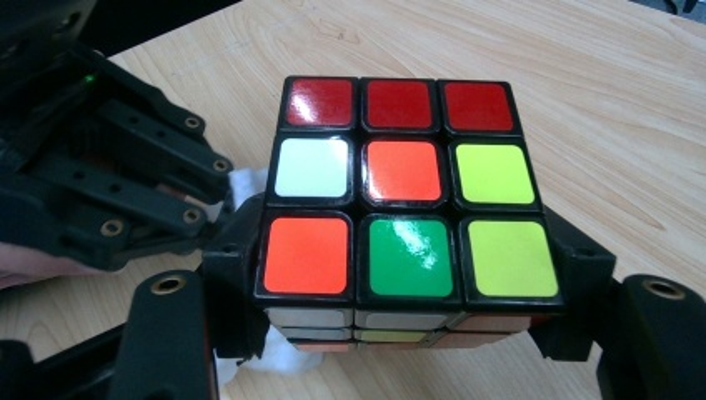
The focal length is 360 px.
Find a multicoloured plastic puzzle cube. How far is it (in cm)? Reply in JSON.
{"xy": [402, 189], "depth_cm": 6.5}
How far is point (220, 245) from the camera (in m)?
0.06
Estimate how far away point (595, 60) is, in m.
0.26
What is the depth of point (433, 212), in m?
0.06
